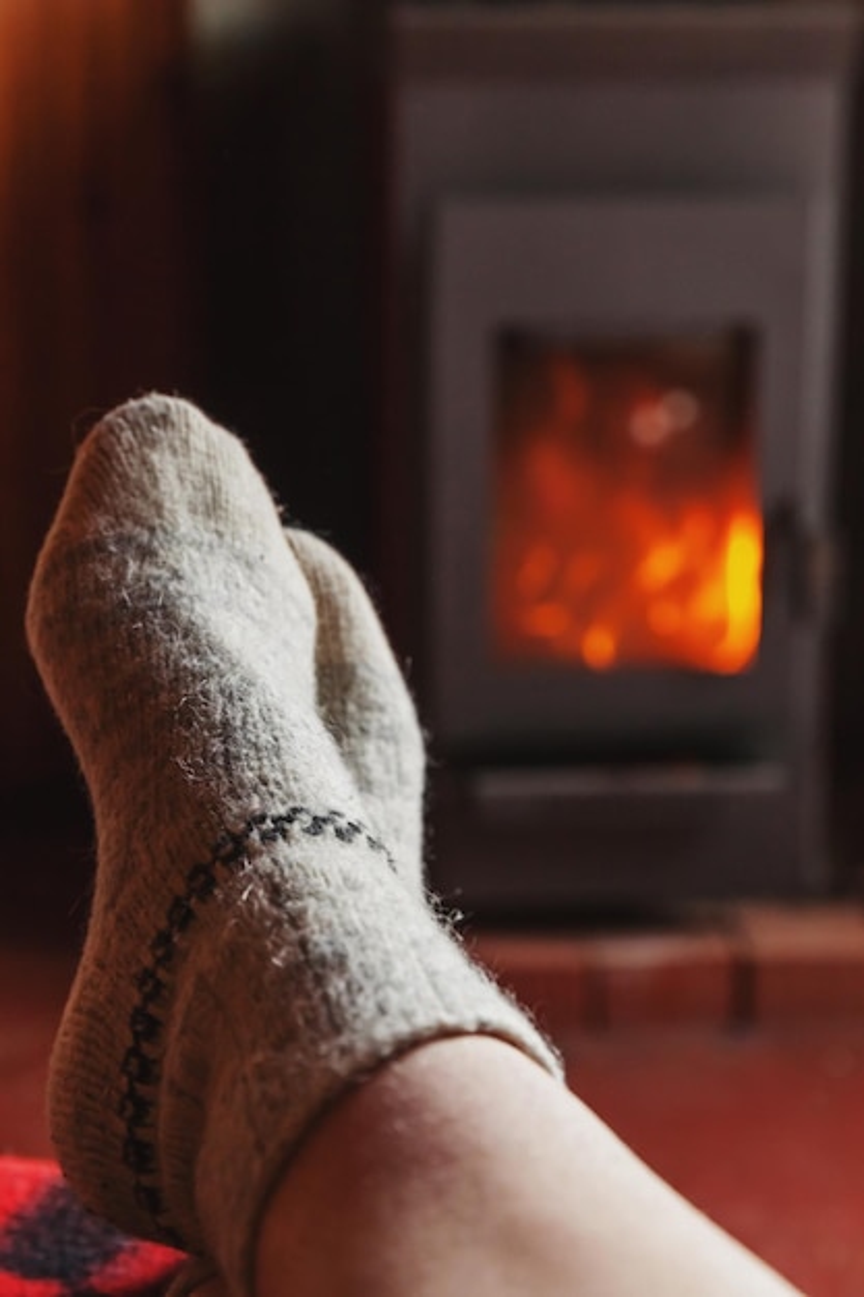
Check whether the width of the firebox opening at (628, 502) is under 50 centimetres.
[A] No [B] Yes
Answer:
B
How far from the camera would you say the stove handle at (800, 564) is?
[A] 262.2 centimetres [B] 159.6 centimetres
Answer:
A
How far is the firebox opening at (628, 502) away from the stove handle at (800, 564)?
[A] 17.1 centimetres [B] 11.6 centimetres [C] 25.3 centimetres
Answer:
A
